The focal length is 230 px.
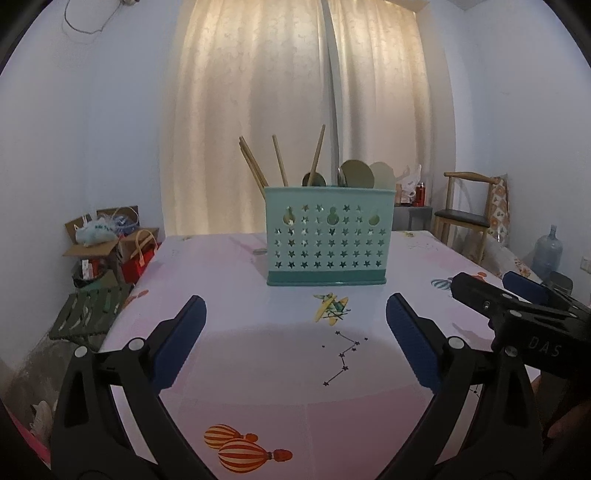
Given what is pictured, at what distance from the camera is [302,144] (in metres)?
1.503

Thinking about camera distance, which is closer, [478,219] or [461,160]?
[478,219]

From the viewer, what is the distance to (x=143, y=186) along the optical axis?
3.880 ft

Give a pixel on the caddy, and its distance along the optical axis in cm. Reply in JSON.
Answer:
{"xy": [324, 236], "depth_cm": 33.1}

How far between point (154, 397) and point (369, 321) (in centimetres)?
26.3

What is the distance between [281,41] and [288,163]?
3.265 ft

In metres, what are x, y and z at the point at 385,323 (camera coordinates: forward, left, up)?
(0.255, -0.110, -0.110)

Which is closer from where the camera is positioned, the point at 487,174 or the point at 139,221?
the point at 139,221

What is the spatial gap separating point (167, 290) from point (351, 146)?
1.610 meters

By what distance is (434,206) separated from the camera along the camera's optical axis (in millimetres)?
1782

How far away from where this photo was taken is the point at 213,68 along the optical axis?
123.8cm

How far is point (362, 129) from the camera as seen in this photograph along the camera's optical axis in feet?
5.016

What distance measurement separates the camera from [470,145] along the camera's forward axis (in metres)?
1.425

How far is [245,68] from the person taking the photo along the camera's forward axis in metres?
1.284

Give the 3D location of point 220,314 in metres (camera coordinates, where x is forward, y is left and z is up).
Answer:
(0.271, 0.099, -0.103)

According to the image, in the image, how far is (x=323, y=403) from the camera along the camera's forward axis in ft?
0.499

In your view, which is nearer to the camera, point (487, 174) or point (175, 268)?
point (175, 268)

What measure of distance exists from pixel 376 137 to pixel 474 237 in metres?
1.179
